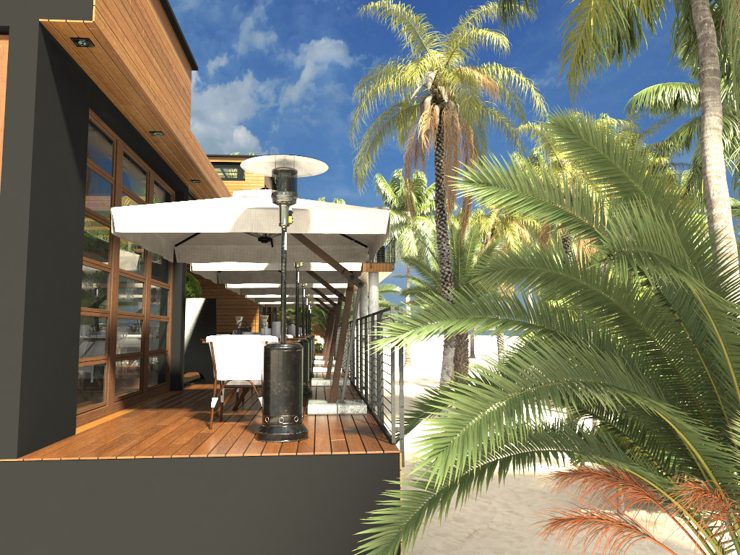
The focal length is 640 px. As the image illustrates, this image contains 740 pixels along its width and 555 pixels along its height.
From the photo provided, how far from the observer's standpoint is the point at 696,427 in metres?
3.56

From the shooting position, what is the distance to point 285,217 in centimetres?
507

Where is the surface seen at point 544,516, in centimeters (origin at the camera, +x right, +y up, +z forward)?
(254, -366, 933)

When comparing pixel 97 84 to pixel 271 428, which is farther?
pixel 97 84

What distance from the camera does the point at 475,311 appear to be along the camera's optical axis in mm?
4594

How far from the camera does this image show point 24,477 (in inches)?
164

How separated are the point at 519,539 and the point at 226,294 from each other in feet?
52.8

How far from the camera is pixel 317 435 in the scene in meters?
5.04

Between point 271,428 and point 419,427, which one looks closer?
point 271,428

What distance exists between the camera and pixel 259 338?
545 cm

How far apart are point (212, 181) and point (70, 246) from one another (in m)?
4.63

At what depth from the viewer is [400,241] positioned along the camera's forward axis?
5206 cm

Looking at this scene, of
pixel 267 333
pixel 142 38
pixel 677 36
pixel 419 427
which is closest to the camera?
pixel 267 333

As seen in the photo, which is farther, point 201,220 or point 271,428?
point 201,220

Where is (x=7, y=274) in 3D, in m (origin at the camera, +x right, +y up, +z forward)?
(-2.42, -0.06, 4.27)

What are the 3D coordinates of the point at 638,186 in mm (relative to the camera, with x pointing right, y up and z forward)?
(2007, 587, 4790)

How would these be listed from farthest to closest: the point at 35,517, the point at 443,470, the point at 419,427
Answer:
the point at 419,427 → the point at 35,517 → the point at 443,470

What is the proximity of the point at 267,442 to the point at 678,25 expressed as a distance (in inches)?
529

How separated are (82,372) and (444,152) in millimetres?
16161

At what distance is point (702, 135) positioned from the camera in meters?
11.0

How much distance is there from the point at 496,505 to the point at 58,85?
8394 mm

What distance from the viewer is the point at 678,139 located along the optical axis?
26915mm

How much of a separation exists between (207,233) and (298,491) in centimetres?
404
